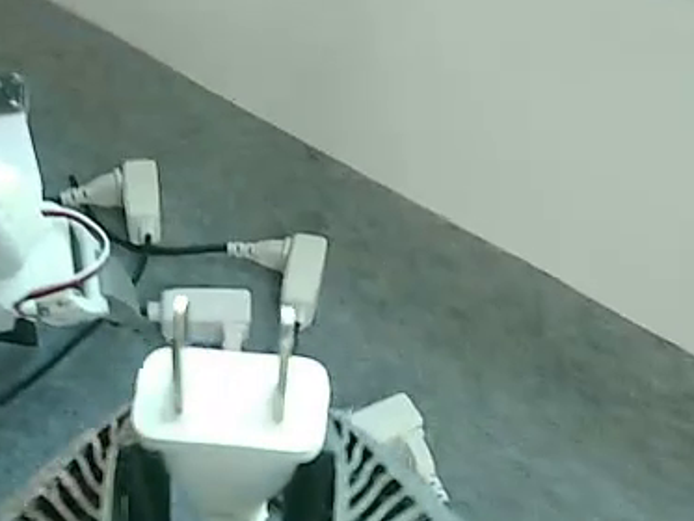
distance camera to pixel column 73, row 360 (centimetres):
44
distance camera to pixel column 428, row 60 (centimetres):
50
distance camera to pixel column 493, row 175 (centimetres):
52
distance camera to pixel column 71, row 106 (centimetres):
56
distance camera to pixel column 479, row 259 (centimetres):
55
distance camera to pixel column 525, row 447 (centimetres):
47
